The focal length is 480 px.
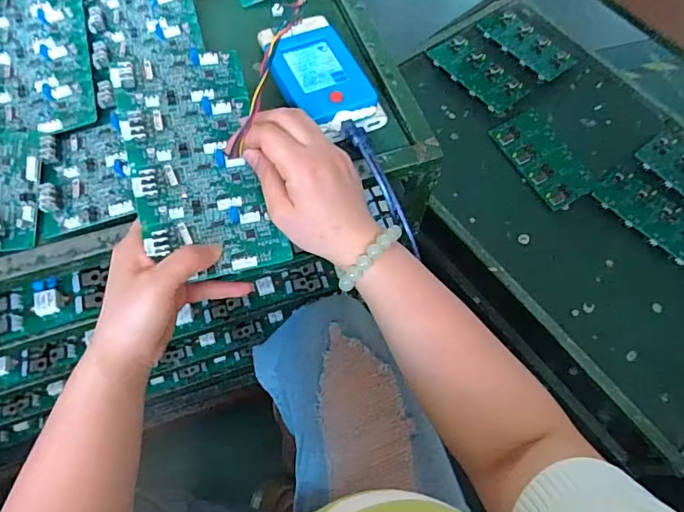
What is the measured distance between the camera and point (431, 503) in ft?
0.915

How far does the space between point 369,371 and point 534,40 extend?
2.759 ft

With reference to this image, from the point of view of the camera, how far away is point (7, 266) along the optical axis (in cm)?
36.0

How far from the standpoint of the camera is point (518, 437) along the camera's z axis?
34.5 centimetres

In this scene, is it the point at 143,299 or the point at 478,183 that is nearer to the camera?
the point at 143,299

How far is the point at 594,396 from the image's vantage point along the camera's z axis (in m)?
0.778

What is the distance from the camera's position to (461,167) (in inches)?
34.35

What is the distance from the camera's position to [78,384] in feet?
1.051

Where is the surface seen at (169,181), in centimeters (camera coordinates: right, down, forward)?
(-13.3, -5.8, 37.0)

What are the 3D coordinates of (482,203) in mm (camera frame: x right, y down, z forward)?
(244, -92, 834)

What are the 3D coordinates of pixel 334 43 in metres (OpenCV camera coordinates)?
(-0.007, -0.196, 0.442)

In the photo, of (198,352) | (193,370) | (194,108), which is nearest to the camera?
(194,108)

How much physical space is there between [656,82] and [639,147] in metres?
0.859

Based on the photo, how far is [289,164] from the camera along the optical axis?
0.344m

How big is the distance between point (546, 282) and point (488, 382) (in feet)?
1.609

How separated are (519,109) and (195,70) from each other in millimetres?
703

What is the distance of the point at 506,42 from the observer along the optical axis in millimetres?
999

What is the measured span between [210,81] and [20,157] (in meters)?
0.169

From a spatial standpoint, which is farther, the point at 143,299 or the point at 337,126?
the point at 337,126

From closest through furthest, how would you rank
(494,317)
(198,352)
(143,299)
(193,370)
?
1. (143,299)
2. (198,352)
3. (193,370)
4. (494,317)

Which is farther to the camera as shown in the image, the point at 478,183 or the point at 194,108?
the point at 478,183

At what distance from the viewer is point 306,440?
1.768 ft

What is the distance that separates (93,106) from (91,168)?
0.204 feet
